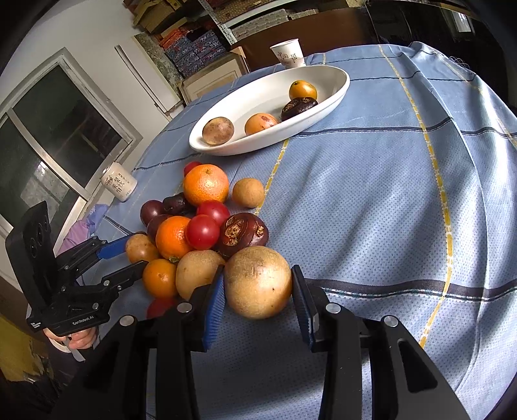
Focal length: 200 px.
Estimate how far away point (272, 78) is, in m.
0.323
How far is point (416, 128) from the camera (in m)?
0.143
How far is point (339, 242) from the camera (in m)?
0.129
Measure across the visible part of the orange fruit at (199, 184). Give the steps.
Physical size ≈ 4.6 cm
Edges: (183, 187), (228, 181)
Apparent size = sqrt((228 - 183)^2 + (187 - 181)^2) = 45 px
